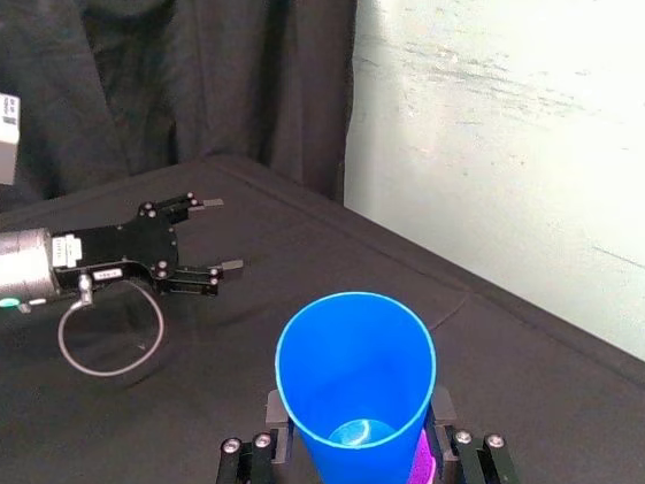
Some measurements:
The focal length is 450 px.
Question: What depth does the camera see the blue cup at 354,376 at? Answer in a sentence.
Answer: From the lens, the blue cup at 354,376 is about 199 mm away.

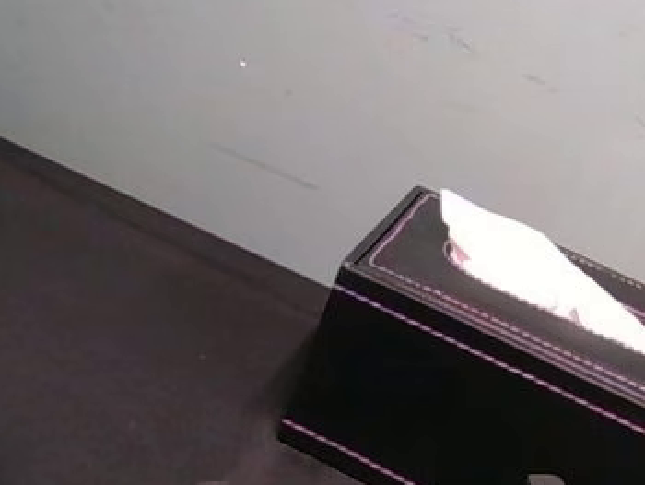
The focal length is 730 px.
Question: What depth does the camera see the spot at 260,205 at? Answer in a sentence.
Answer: From the lens, the spot at 260,205 is about 758 mm away.

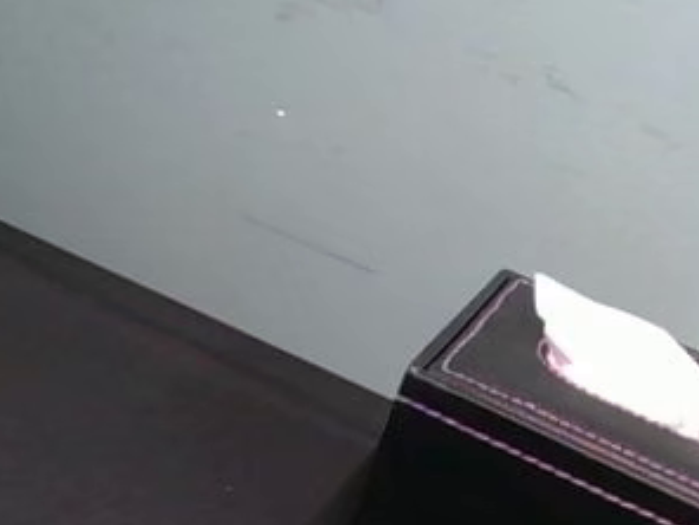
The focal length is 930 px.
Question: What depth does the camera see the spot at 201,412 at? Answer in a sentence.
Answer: From the lens, the spot at 201,412 is about 403 mm away.

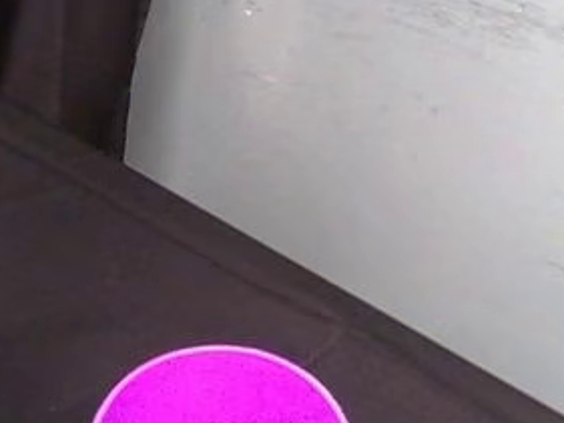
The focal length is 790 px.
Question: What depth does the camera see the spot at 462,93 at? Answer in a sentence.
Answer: From the lens, the spot at 462,93 is about 767 mm away.

